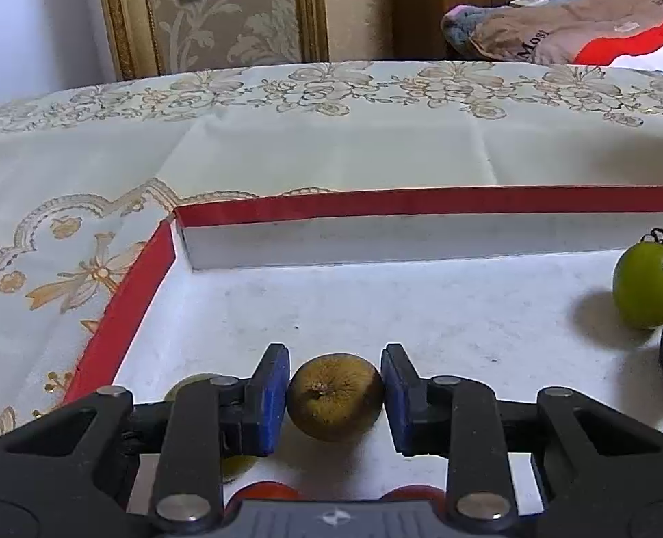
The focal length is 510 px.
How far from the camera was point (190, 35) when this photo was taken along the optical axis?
2.523 feet

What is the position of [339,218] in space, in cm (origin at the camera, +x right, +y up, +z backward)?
(0.3, 2.2, -22.2)

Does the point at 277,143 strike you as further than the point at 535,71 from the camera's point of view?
No

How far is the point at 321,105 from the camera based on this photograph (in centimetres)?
39.3

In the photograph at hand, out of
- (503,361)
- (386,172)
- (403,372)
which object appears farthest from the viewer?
(386,172)

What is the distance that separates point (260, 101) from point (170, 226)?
239mm

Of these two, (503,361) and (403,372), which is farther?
(503,361)

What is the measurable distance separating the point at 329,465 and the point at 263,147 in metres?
0.24

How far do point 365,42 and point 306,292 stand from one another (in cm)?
97.0

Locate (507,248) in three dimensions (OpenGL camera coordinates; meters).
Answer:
(0.081, 0.009, -0.228)

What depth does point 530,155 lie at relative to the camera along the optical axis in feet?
1.03

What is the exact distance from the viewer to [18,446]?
0.07 metres

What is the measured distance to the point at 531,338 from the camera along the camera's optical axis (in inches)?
7.59

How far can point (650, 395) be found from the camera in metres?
0.16

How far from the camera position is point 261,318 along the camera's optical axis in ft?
0.70

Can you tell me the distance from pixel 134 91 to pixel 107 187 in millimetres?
204

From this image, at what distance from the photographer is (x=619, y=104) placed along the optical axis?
1.259 feet
